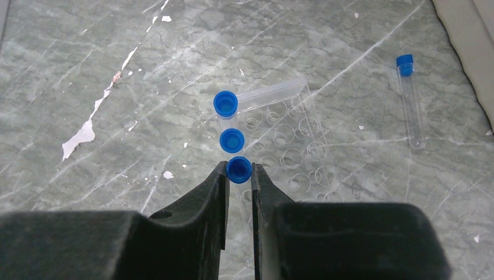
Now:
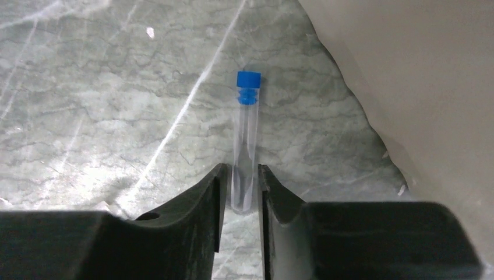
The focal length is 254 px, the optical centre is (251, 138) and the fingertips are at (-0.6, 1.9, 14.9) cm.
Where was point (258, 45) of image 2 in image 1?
[412, 38]
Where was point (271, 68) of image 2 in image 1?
[416, 52]
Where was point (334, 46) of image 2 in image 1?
[460, 50]
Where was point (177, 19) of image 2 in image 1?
[372, 13]
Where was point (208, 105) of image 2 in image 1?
[375, 60]
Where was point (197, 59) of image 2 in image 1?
[376, 34]
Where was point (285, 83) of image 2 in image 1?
[423, 63]
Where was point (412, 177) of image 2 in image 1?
out of view
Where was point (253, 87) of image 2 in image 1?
[408, 62]
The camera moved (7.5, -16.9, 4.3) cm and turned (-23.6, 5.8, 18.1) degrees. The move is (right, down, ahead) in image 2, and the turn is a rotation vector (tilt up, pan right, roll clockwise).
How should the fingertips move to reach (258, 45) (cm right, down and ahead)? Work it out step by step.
Match in image 1: (412, 38)
Lens distortion: small
With the camera's turn undone = (412, 38) rotated by (23.6, -5.8, -18.1) degrees = (359, -166)
Disparity in y = -166 − 45 = -211 px
Pixels from centre = -166 − 138 = -304 px
Depth = (focal length × move down − pixels from centre × move ahead) ÷ disparity = (254 × (-16.9) − (-304) × 4.3) ÷ (-211) = (-4292.6 − (-1307.2)) ÷ (-211) = -2985.4 ÷ (-211) = 14.1 cm
Right of the camera = (x − centre x) × depth ÷ focal length = (258 − 251) × 14.1 ÷ 254 = 0.4 cm
Down from the camera = (y − centre y) × depth ÷ focal length = (45 − 138) × 14.1 ÷ 254 = -5.2 cm
From the fingertips = (right, down, depth) − fingertips = (0.4, -5.2, 14.1) − (-0.6, 1.9, 14.9) = (1.0, -7.1, -0.8) cm
Between the fingers? no
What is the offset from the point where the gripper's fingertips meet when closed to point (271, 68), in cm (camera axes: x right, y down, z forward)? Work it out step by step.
Match in image 1: (416, 52)
Lens distortion: small
With the camera's turn undone = (416, 52) rotated by (23.6, -5.8, -18.1) degrees = (366, -143)
Disparity in y = -143 − 68 = -211 px
Pixels from centre = -143 − 138 = -281 px
Depth = (focal length × move down − pixels from centre × move ahead) ÷ disparity = (254 × (-16.9) − (-281) × 4.3) ÷ (-211) = (-4292.6 − (-1208.3)) ÷ (-211) = -3084.3 ÷ (-211) = 14.6 cm
Right of the camera = (x − centre x) × depth ÷ focal length = (271 − 251) × 14.6 ÷ 254 = 1.1 cm
Down from the camera = (y − centre y) × depth ÷ focal length = (68 − 138) × 14.6 ÷ 254 = -4.0 cm
From the fingertips = (right, down, depth) − fingertips = (1.1, -4.0, 14.6) − (-0.6, 1.9, 14.9) = (1.7, -5.9, -0.3) cm
Between the fingers? no
